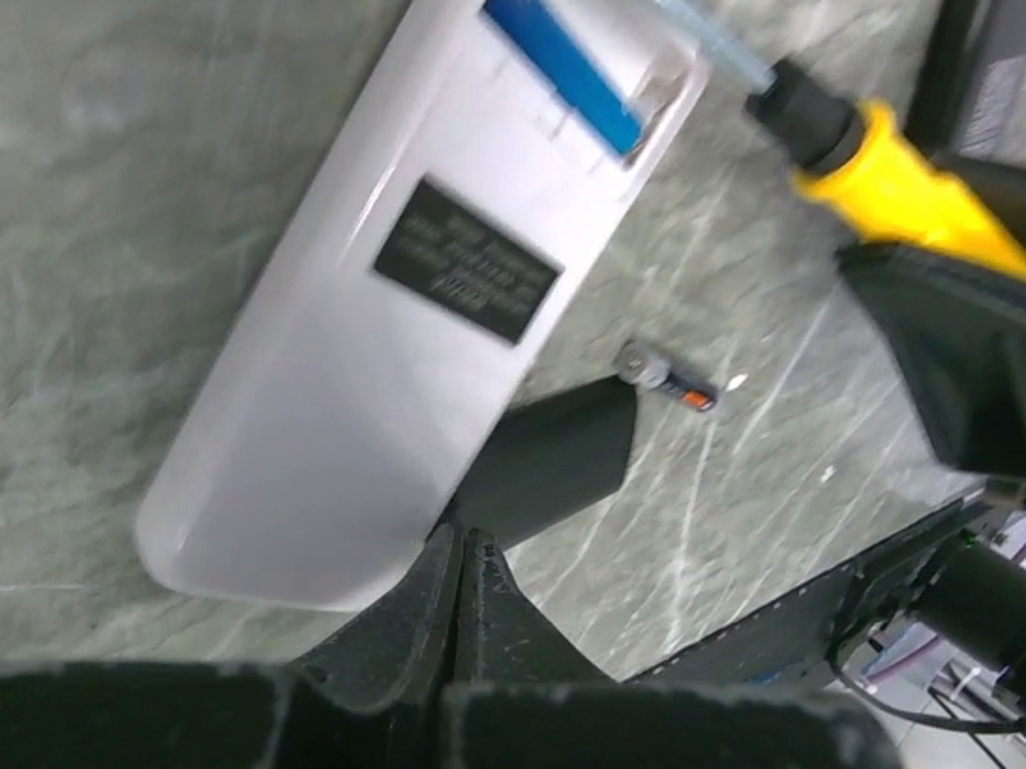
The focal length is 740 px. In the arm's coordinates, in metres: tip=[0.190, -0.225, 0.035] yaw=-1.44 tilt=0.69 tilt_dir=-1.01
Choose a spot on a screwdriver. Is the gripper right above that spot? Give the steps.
Screwdriver: at (861, 169)
Where the gripper would land: (442, 516)
Gap right in the image: about 0.069 m
Gap up in the image: about 0.068 m
Image right, in the arm's axes = (cos(yaw), sin(yaw)) = (cos(-1.44), sin(-1.44)) = (0.130, -0.991)
Image up, in the arm's axes = (-sin(yaw), cos(yaw)) = (0.991, 0.130)
Move = gap right * image right + gap up * image up = 0.069 * (0.130, -0.991) + 0.068 * (0.991, 0.130) = (0.076, -0.060) m
New position = tip + move = (0.190, -0.225) + (0.076, -0.060) = (0.266, -0.285) m
Length of the move = sqrt(0.076^2 + (-0.060)^2) = 0.097 m
Lined up (within 0.02 m)? 0.097 >= 0.02, so no
